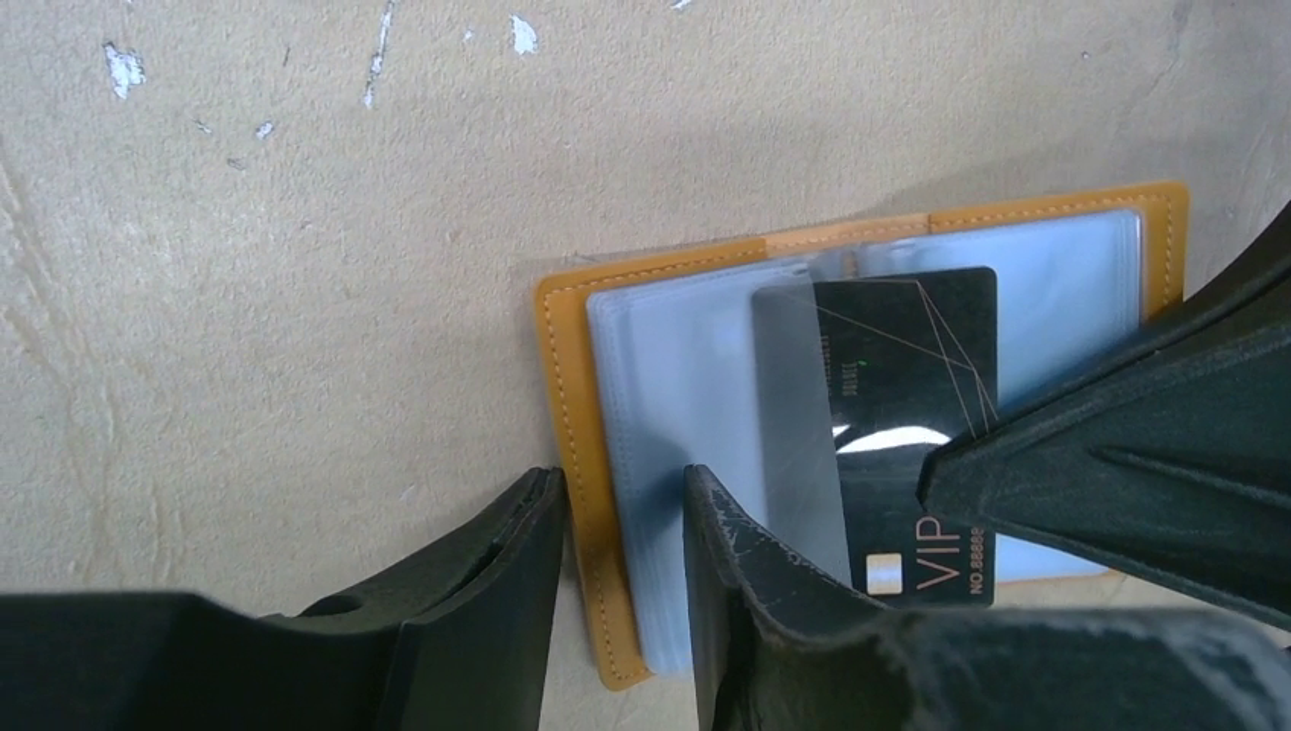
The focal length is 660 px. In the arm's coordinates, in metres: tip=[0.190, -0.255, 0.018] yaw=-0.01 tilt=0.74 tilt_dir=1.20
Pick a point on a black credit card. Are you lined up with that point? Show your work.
Black credit card: at (908, 326)
Spot straight below the gripper: (618, 480)
Offset right in the image ~ 0.065 m
Offset up in the image ~ 0.035 m
Image right, in the arm's axes = (cos(yaw), sin(yaw)) = (cos(-0.01), sin(-0.01)) = (1.000, -0.010)
Image up, in the arm's axes = (-sin(yaw), cos(yaw)) = (0.010, 1.000)
Move = offset right * image right + offset up * image up = 0.065 * (1.000, -0.010) + 0.035 * (0.010, 1.000) = (0.065, 0.034) m
Target = tip + move = (0.190, -0.255) + (0.065, 0.034) = (0.255, -0.221) m
Length of the move = sqrt(0.065**2 + 0.034**2) = 0.073 m
Lined up (within 0.02 m)? 0.073 >= 0.02, so no
